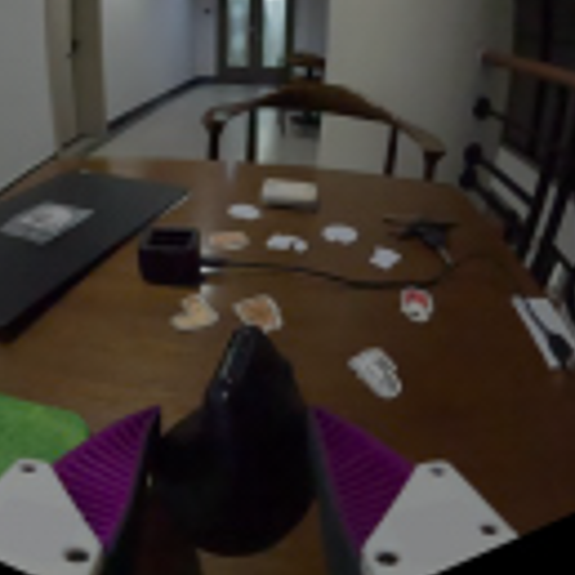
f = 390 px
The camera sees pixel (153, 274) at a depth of 0.31 metres.
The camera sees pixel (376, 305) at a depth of 0.33 metres.
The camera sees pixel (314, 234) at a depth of 0.42 metres.
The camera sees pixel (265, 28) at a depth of 5.23 metres.
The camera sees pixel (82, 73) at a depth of 2.65 metres.
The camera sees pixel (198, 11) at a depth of 4.97 metres.
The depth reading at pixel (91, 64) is 2.62 metres.
